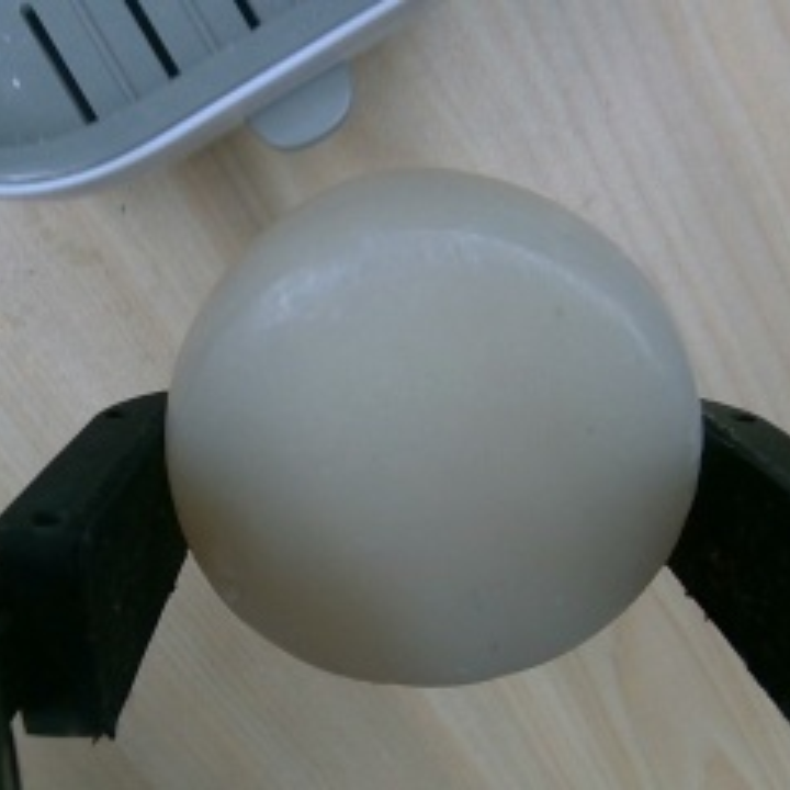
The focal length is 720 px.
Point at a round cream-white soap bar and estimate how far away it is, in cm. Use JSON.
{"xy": [432, 439], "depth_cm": 7.7}
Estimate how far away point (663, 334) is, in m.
0.077
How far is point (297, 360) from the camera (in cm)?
7.5
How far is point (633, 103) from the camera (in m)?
0.175
